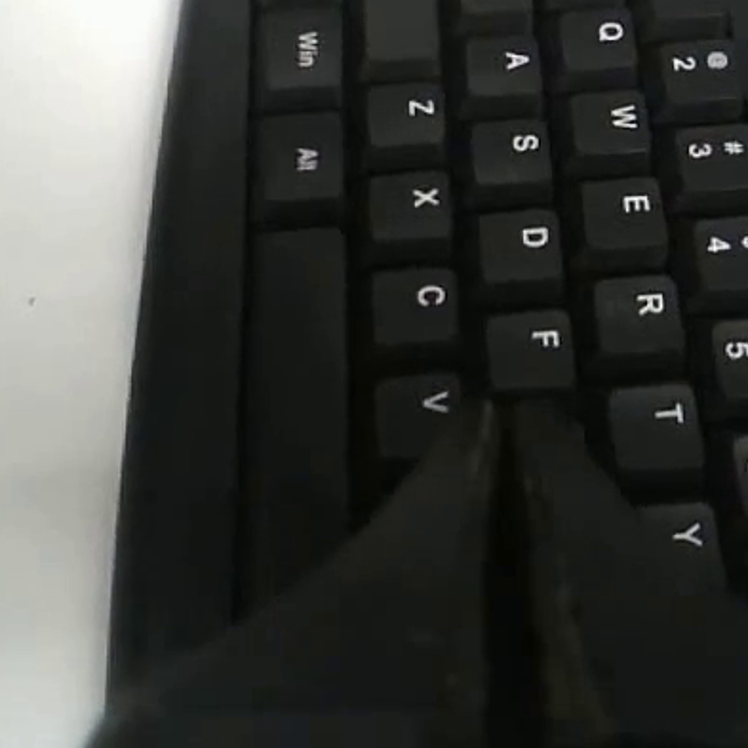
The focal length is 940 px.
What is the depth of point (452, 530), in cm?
8.2
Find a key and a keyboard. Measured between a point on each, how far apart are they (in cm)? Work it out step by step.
Key: pixel (299, 149), depth: about 17.4 cm
Keyboard: pixel (566, 143), depth: about 17.4 cm
Difference across the image: about 4.9 cm
Depth difference = 17.4 - 17.4 = 0.0 cm
Distance = sqrt(difference across the image^2 + depth difference^2) = sqrt(4.9^2 + 0.0^2) = 4.9 cm
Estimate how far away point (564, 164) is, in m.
0.17
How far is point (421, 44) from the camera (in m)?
0.18
